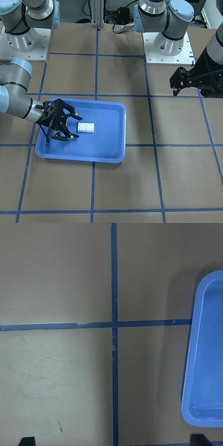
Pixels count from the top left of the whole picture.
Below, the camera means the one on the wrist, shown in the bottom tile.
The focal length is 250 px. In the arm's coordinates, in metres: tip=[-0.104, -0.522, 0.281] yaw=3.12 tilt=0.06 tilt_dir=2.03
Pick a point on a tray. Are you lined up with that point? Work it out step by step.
Tray: at (204, 383)
Spot straight below the gripper: (94, 355)
Error right in the image ≈ 0.199 m
Error up in the image ≈ -0.057 m
Image right, in the arm's axes = (cos(yaw), sin(yaw)) = (cos(3.12), sin(3.12)) = (-1.000, 0.022)
Image up, in the arm's axes = (-sin(yaw), cos(yaw)) = (-0.022, -1.000)
Move = error right * image right + error up * image up = 0.199 * (-1.000, 0.022) + (-0.057) * (-0.022, -1.000) = (-0.198, 0.061) m
New position = tip + move = (-0.104, -0.522) + (-0.198, 0.061) = (-0.302, -0.461) m
Length of the move = sqrt((-0.198)^2 + 0.061^2) = 0.207 m
Lined up (within 0.02 m)? 0.207 >= 0.02, so no
